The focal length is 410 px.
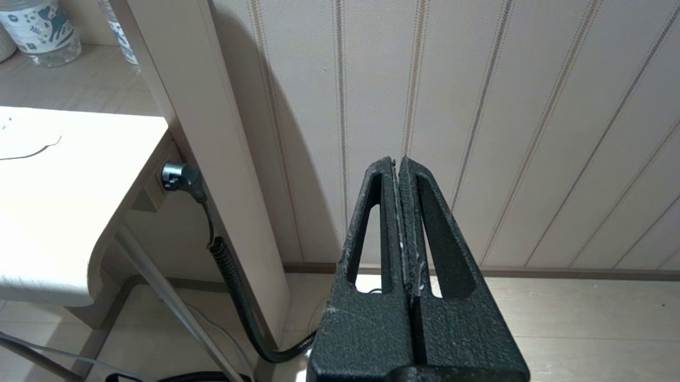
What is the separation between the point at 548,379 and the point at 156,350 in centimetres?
97.3

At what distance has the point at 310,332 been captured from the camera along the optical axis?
3.508 feet

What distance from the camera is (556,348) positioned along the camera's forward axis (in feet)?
3.25

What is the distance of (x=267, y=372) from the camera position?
1001 millimetres

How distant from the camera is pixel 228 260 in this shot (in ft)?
2.10

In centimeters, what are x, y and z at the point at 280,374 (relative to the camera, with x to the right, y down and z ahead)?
(-14.4, 44.7, 99.4)

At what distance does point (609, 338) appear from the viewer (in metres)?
1.00

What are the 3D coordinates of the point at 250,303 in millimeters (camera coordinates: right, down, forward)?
(-164, 206, 753)

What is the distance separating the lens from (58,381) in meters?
1.04

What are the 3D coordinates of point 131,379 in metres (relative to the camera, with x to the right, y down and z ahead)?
(-0.494, 0.448, 0.986)

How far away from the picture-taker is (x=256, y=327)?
32.37 inches

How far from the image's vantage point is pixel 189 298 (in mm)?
1151

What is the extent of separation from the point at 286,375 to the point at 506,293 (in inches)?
24.16

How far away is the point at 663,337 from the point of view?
0.98 m
